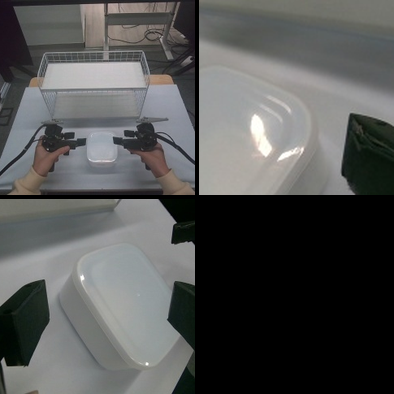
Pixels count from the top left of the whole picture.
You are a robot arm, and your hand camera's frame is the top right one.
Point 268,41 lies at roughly 29.4 cm from the camera.
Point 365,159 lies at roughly 8.9 cm from the camera.
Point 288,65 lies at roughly 26.9 cm from the camera.
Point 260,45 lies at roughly 29.4 cm from the camera.
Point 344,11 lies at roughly 26.5 cm from the camera.
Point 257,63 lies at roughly 28.1 cm from the camera.
